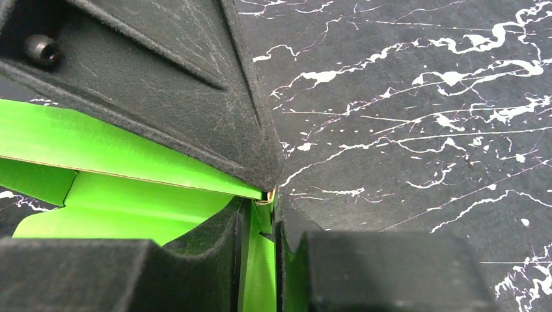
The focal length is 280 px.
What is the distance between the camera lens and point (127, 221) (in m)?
0.166

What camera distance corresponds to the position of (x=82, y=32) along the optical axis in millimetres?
64

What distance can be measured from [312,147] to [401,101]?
85 millimetres

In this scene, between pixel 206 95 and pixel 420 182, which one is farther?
pixel 420 182

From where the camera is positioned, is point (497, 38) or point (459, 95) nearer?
point (459, 95)

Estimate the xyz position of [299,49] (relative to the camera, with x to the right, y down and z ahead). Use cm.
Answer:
(2.0, -9.4, 24.2)

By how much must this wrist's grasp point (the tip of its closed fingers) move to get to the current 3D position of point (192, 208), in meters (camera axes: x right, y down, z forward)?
(-0.044, 0.013, 0.023)

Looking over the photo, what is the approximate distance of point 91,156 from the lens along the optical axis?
95 millimetres

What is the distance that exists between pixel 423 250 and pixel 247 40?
0.802 feet

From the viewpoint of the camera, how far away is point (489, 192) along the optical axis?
18.5cm

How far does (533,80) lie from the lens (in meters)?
0.234

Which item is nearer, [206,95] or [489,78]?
[206,95]

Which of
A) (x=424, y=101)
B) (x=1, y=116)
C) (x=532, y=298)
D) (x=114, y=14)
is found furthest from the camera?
(x=424, y=101)

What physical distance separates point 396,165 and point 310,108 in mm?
73

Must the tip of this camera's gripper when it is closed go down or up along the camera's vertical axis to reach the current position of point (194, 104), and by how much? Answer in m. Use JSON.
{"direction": "up", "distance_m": 0.032}

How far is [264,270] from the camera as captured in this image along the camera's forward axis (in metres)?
0.153

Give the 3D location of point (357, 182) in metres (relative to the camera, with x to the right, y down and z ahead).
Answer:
(0.053, 0.015, 0.185)

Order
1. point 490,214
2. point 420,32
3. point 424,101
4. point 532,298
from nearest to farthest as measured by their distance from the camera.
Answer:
point 532,298 → point 490,214 → point 424,101 → point 420,32

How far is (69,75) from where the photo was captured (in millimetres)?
66

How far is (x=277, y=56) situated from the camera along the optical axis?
0.775 feet

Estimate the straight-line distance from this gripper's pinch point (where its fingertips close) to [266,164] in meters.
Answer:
0.059

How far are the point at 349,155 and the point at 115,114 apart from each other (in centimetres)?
15.4

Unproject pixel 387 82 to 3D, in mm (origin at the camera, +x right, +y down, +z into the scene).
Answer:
(90, -62, 227)

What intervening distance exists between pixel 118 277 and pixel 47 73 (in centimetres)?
6.0

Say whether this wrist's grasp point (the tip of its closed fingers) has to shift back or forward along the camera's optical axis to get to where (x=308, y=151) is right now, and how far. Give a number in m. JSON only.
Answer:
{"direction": "forward", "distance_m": 0.045}

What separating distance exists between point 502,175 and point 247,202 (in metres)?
0.179

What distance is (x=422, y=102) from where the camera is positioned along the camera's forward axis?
21.9cm
